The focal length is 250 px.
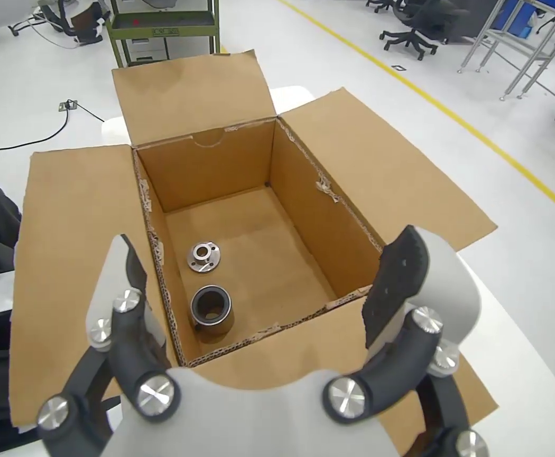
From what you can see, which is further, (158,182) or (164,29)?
(164,29)

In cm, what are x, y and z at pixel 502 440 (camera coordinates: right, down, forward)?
(29.9, 28.1, 32.1)

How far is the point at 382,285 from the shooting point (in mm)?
100

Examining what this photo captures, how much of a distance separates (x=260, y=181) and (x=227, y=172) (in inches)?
3.14

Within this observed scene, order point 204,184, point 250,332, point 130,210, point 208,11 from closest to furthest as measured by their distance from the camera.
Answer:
point 130,210 < point 250,332 < point 204,184 < point 208,11

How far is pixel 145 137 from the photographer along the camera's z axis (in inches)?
13.62

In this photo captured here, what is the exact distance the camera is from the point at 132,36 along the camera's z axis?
1260 mm

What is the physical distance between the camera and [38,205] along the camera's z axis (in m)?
0.247

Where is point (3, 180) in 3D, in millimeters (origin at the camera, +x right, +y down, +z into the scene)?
(-1380, -239, 1102)

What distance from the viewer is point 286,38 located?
2.644m

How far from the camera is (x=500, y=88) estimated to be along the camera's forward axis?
2.576m

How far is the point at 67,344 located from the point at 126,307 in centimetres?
17.3

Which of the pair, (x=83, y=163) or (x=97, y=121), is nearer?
(x=83, y=163)

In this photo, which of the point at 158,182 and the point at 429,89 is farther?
the point at 429,89

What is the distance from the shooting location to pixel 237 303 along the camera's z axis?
0.385 metres

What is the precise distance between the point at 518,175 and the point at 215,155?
2.188 meters

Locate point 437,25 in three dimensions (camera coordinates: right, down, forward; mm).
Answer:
(1811, -2294, 2770)

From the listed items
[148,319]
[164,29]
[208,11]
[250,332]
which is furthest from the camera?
[208,11]

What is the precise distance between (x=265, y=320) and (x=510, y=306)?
1322 mm

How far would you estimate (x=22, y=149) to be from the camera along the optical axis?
4.021ft

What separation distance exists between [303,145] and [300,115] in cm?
6.7

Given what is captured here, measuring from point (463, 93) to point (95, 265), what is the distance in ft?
10.386

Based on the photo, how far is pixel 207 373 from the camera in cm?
19.6
